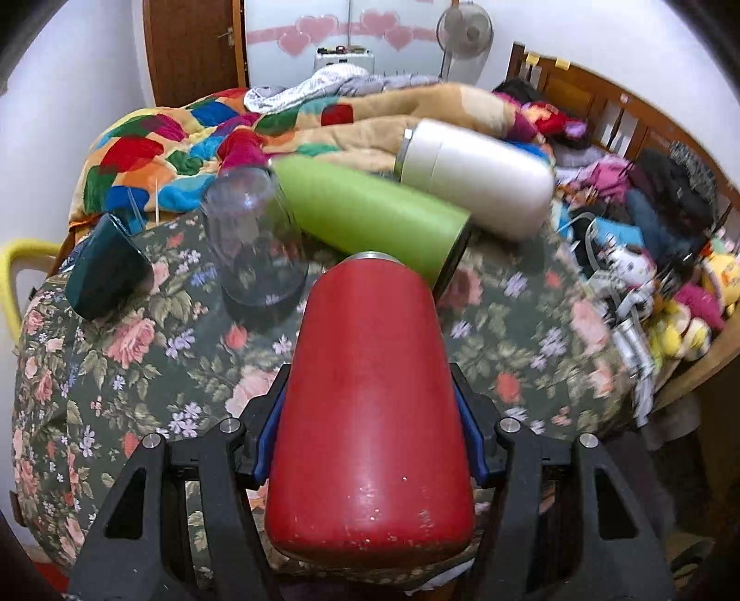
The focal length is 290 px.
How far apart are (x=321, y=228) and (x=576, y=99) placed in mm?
1423

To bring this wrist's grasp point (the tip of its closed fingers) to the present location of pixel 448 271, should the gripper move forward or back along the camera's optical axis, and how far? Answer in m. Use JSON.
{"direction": "forward", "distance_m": 0.065}

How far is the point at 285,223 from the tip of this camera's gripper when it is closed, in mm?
114

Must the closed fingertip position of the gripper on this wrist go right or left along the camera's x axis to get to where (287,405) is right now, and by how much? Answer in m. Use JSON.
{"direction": "left", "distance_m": 0.026}

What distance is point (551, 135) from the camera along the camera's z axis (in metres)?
0.74

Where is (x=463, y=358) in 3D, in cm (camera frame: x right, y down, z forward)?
(6.4, 4.2, 18.8)

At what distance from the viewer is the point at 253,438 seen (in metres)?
0.07

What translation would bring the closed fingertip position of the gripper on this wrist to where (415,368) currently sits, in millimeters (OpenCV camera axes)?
(14, -13, -44)

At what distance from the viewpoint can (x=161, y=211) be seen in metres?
0.42

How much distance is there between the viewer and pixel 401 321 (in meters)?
0.10

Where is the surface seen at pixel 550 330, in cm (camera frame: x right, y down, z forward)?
(15.0, 2.7, 20.3)

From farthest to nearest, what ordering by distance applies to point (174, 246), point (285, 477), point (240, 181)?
point (174, 246) > point (240, 181) > point (285, 477)

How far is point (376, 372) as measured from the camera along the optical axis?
8.2cm

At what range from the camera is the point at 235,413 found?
0.16 m

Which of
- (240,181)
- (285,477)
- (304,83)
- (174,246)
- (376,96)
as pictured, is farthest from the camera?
(304,83)

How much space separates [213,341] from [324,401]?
0.15 meters

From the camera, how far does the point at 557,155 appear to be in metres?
0.81

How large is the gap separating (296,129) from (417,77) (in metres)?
0.39

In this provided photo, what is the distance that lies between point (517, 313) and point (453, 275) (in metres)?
0.06

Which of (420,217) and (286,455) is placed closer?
(286,455)

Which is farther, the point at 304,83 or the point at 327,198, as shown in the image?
the point at 304,83

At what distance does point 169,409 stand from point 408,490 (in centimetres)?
18.4

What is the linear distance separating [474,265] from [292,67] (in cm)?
208.0

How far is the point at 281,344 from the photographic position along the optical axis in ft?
0.62

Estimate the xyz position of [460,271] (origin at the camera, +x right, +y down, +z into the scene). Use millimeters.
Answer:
(76, -23, 233)

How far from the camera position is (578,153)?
79.5 cm
